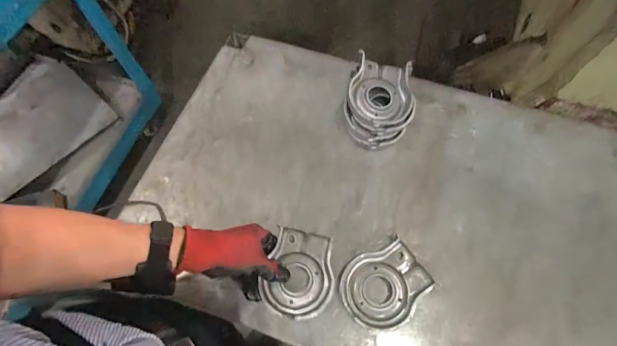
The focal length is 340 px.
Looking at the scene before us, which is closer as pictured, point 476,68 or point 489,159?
point 489,159

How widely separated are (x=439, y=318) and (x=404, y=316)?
0.06 meters

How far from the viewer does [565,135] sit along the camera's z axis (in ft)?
1.88

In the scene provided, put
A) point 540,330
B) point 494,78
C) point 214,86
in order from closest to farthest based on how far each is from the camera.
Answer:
point 540,330 < point 214,86 < point 494,78

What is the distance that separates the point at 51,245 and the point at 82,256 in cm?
2.8

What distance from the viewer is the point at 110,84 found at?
4.539 ft

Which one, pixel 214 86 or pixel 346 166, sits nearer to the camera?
pixel 346 166

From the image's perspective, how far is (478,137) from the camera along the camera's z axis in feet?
1.90

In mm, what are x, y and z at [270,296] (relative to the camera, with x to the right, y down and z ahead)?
(-54, 172, 472)

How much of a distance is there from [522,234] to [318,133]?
35.2 cm

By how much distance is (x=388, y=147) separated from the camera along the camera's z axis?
582 mm

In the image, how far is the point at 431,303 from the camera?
48.8 centimetres

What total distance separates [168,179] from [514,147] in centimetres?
58.5

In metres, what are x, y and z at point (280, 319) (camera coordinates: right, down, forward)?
(-0.040, 0.210, 0.484)

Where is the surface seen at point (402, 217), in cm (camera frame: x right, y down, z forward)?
(14.8, 7.0, 53.6)

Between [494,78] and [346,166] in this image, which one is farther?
[494,78]

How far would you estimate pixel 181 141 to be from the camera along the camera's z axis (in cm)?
60.4

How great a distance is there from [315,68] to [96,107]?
1040mm

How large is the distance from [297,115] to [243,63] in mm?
157

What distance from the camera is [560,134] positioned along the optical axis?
57.3 centimetres

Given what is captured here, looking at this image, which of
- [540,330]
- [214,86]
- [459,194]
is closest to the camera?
[540,330]

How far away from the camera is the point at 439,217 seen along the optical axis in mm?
533

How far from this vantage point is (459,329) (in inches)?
18.50
